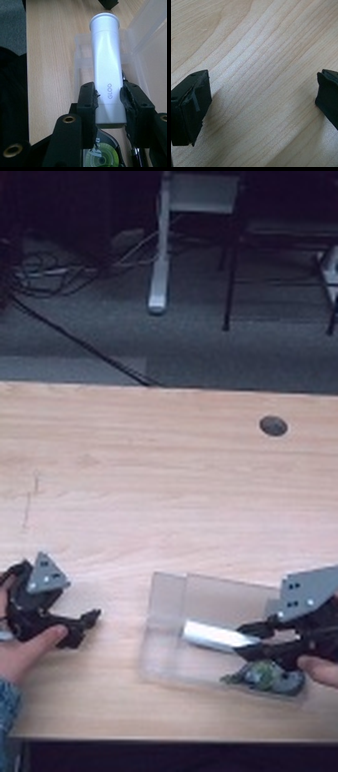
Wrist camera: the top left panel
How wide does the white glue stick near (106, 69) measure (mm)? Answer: roughly 20 mm
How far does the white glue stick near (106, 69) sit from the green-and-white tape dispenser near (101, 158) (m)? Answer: roughly 0.083 m
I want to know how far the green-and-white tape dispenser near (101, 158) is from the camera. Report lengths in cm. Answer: roughly 13.9 cm
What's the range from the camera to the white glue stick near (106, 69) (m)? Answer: roughly 0.113 m
